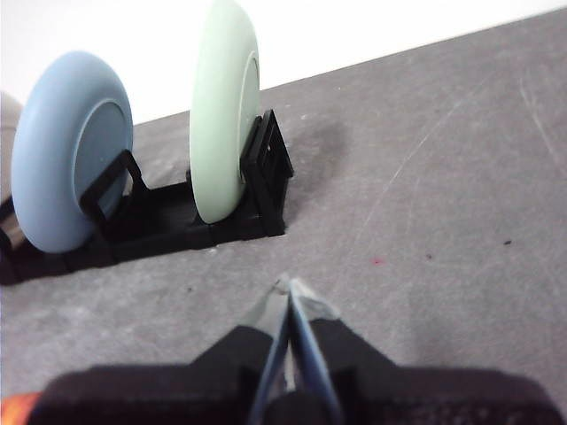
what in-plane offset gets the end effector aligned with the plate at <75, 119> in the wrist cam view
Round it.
left: 18 cm / up: 2 cm
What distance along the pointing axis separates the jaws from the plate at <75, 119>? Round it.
23 cm
